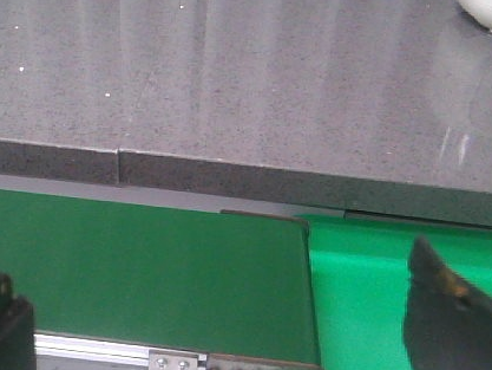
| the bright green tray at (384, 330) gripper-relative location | 15.3 cm right, 25.4 cm down, 32.5 cm forward. |
